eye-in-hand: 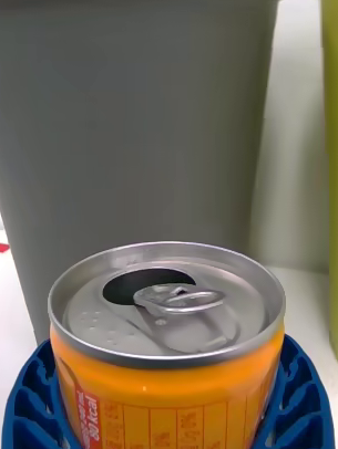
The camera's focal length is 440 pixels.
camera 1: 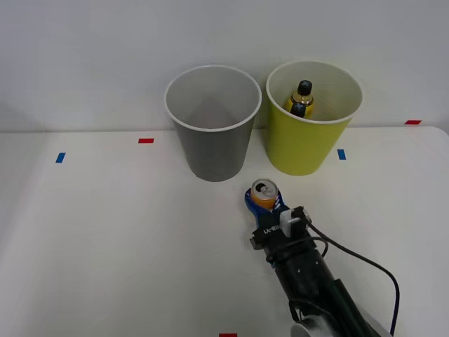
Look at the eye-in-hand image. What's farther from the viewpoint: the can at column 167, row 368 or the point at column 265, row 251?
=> the point at column 265, row 251
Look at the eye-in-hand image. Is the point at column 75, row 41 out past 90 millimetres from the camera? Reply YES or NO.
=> YES
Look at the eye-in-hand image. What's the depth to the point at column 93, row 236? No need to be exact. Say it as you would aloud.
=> two hundred thirty-nine millimetres
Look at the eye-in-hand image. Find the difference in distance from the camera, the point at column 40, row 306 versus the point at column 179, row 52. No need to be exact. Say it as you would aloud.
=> ninety-one millimetres
